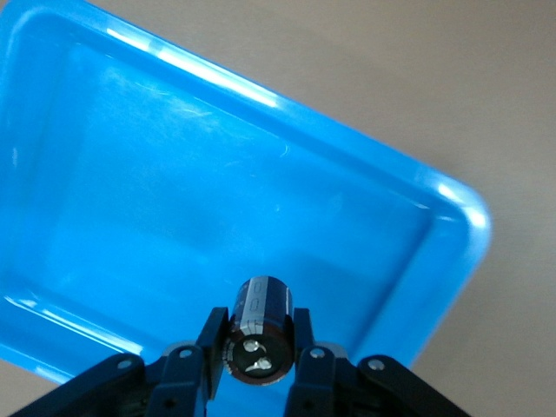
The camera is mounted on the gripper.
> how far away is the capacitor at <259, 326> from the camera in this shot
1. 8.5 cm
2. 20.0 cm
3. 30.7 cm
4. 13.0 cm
4.
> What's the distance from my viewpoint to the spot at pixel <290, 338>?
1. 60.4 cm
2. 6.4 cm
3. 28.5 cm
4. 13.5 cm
4.
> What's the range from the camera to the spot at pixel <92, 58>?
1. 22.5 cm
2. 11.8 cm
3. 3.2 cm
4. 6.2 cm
1.
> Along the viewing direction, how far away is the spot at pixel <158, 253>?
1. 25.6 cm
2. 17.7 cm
1.
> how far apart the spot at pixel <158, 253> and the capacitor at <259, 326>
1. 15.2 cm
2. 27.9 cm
1.
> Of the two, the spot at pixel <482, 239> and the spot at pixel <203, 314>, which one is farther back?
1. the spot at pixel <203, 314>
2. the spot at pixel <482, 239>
1.
